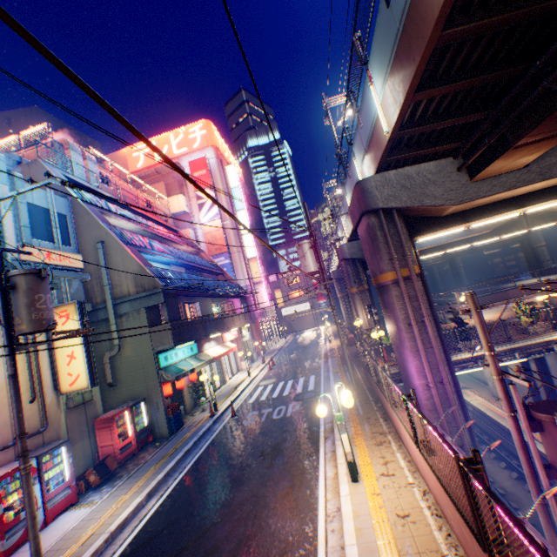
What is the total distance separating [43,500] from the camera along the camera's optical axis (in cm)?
861

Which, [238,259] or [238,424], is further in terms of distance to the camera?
[238,259]

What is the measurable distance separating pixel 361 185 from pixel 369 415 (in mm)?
9329

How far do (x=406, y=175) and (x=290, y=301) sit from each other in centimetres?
4952

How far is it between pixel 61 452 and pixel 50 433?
1009 millimetres

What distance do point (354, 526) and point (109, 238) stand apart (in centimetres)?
1618

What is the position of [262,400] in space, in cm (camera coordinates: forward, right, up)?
(1645, -95, -722)

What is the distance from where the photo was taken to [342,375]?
659 inches

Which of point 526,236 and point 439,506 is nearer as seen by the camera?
point 439,506

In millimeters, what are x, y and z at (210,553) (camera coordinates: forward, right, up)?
(6172, -1514, -6104)

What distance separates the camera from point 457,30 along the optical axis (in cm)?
577

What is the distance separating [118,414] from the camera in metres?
12.1

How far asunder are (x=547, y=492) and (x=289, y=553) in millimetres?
5147

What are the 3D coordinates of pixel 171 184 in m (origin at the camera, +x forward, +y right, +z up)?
(38.78, -14.97, 13.15)

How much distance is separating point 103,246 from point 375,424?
15.5 m

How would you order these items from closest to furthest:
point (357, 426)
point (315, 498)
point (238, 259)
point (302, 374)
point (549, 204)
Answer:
point (315, 498)
point (357, 426)
point (549, 204)
point (302, 374)
point (238, 259)

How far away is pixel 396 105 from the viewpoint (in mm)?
8117

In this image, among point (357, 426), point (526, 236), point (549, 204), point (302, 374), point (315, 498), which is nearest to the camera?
point (315, 498)

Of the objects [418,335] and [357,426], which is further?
[418,335]

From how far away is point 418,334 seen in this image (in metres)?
11.4

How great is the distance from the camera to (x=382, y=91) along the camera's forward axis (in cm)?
880

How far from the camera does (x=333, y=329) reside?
141 ft

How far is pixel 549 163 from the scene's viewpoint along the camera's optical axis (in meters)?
10.9
